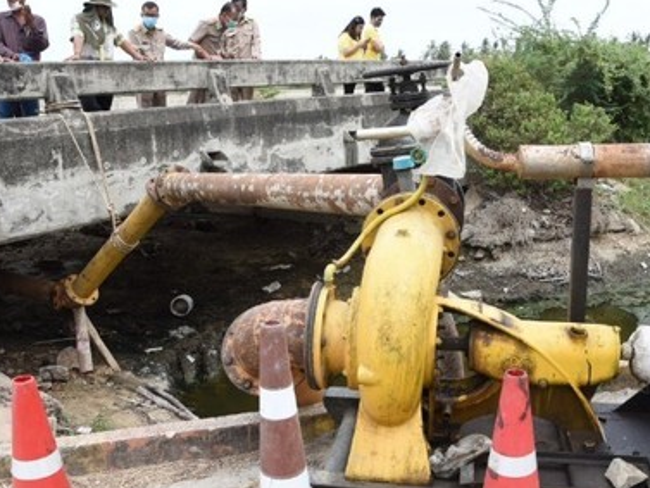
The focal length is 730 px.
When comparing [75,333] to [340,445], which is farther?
[75,333]

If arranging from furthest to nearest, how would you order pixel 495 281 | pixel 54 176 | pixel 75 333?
pixel 495 281 → pixel 75 333 → pixel 54 176

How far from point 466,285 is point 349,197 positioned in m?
5.70

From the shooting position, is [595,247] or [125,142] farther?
[595,247]

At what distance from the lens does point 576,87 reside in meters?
13.9

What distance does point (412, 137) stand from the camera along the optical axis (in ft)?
9.15

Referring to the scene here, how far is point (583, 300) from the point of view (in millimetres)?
3394

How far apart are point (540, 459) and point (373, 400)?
0.70 metres

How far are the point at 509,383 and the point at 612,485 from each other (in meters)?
0.62

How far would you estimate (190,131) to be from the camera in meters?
7.54

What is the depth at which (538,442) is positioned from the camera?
3.01 metres

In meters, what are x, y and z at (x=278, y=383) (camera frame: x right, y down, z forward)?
(-0.14, 0.44, 2.30)

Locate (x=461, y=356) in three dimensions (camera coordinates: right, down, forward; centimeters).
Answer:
(58, 48, 308)

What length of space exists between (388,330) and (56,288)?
5.47m

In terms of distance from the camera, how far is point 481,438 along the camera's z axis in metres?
2.70

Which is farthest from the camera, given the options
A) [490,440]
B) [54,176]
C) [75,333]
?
[75,333]

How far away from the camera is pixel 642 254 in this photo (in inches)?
448

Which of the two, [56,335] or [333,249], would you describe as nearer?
[56,335]

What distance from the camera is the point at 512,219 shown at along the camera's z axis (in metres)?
11.2

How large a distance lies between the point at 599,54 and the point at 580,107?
79.7 inches

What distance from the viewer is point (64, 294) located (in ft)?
23.2

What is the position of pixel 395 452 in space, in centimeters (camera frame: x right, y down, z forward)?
(25, 74, 260)

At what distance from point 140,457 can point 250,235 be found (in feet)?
27.1
